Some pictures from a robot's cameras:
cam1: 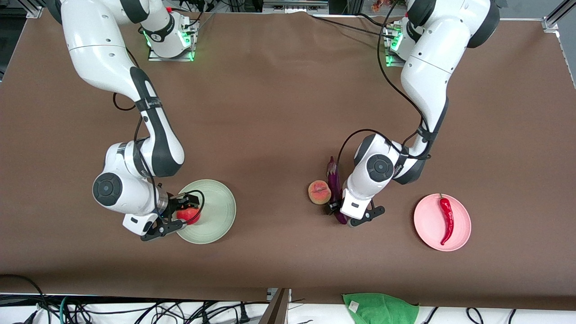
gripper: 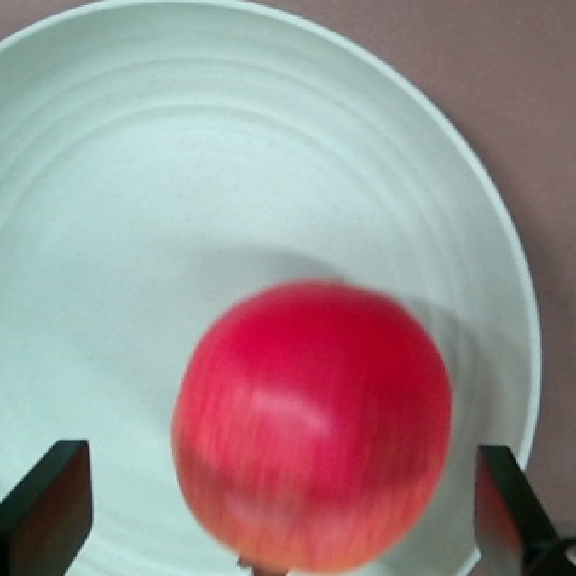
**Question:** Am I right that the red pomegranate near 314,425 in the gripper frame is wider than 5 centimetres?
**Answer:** yes

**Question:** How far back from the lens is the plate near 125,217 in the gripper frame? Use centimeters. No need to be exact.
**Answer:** about 23 centimetres

